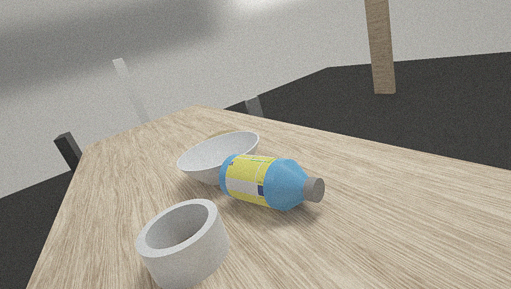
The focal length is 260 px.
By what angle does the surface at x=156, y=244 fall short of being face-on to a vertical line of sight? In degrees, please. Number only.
90

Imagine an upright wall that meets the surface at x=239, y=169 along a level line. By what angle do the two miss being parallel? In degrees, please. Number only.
54

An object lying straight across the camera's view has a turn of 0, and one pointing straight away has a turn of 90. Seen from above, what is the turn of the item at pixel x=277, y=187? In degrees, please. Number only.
40

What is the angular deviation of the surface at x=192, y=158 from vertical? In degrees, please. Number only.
32

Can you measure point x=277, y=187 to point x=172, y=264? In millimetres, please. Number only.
141

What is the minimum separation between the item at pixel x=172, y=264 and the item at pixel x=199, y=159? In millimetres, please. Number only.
77

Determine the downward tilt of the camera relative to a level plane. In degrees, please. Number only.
21

